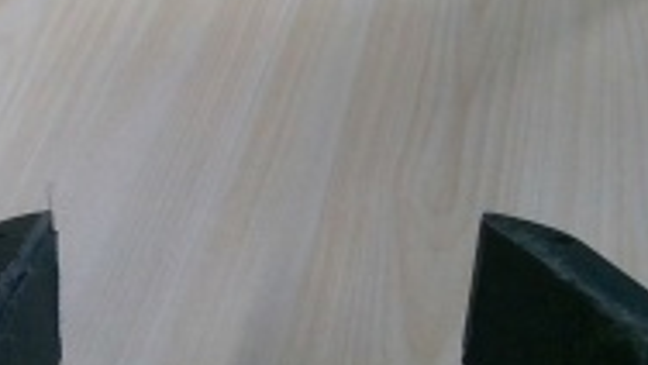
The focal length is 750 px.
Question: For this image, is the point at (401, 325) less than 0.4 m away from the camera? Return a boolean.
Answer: True

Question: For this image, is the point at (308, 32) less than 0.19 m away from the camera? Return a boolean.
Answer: False

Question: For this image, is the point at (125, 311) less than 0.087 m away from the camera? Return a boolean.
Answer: False

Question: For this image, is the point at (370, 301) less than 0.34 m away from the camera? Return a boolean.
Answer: True

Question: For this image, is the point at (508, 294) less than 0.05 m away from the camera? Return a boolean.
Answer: False

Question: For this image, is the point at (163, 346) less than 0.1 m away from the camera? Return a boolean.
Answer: False

